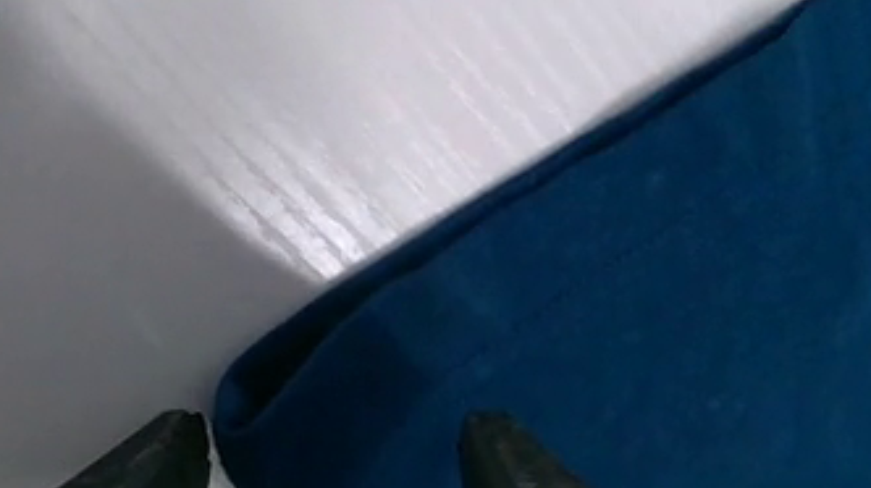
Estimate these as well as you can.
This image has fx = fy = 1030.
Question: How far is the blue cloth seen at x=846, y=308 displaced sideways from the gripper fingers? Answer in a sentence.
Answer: Lining my fingers up with the blue cloth seen at x=846, y=308 takes a sideways move of 10 centimeters right.

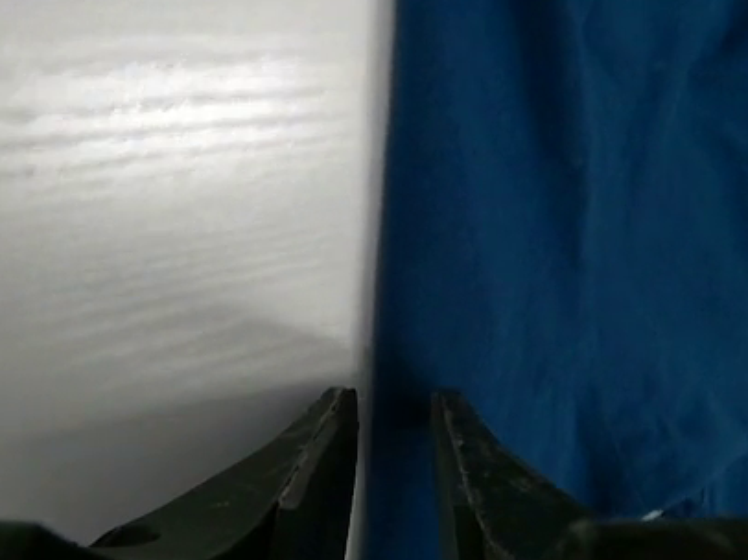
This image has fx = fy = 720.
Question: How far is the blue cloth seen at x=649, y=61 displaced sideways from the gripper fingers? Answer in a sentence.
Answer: Lining my fingers up with the blue cloth seen at x=649, y=61 takes a sideways move of 7 centimeters right.

